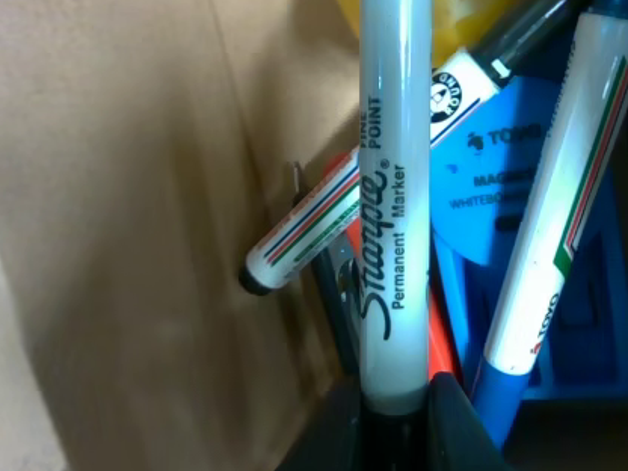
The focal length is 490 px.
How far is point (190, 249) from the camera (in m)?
0.149
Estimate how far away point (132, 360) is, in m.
0.124
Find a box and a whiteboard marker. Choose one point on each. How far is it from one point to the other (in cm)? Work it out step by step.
Box: at (123, 89), depth ≈ 13.4 cm
Whiteboard marker: at (619, 18), depth ≈ 9.8 cm
Offset across the image ≈ 12.0 cm
Depth offset = 13.4 - 9.8 = 3.6 cm
Total distance = sqrt(offset across the image^2 + depth offset^2) = sqrt(12.0^2 + 3.6^2) = 12.5 cm
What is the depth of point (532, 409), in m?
0.173
